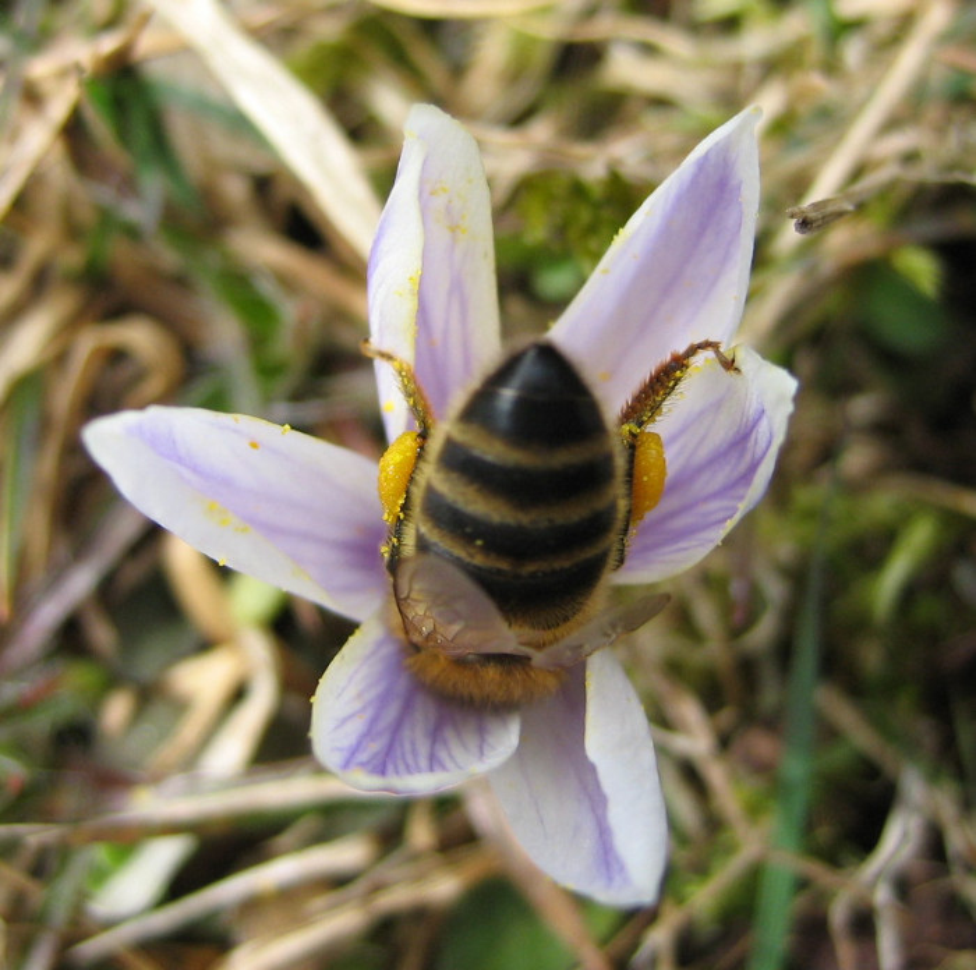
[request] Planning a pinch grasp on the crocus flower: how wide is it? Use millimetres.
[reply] 23
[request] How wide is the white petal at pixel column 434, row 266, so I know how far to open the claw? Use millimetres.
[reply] 4
